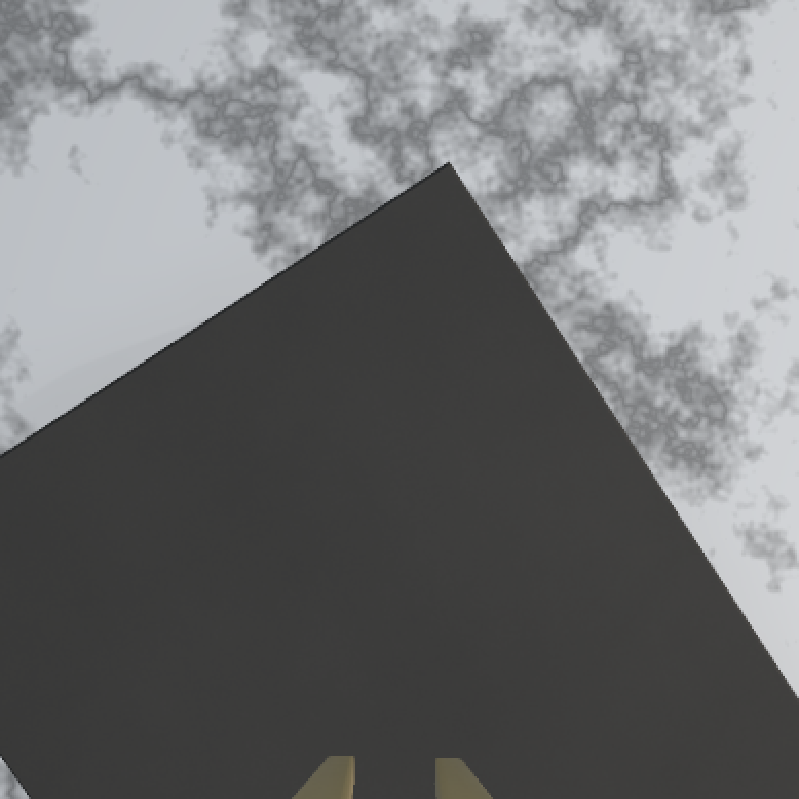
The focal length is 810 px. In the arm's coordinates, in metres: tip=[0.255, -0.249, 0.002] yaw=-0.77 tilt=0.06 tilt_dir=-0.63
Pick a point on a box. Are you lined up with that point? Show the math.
Box: pixel (397, 617)
Going straight down, the gripper lands at: (388, 712)
Error right in the picture ≈ 0.002 m
Error up in the picture ≈ 0.018 m
Picture right, in the arm's axes = (cos(yaw), sin(yaw)) = (cos(-0.77), sin(-0.77)) = (0.718, -0.696)
Picture up, in the arm's axes = (-sin(yaw), cos(yaw)) = (0.696, 0.718)
Move = error right × picture right + error up × picture up = 0.002 × (0.718, -0.696) + 0.018 × (0.696, 0.718) = (0.014, 0.012) m
Goal = tip + move = (0.255, -0.249) + (0.014, 0.012) = (0.269, -0.237) m
Distance to move = √(0.014² + 0.012²) = 0.018 m
Lined up (within 0.02 m)? 0.018 < 0.02, so yes
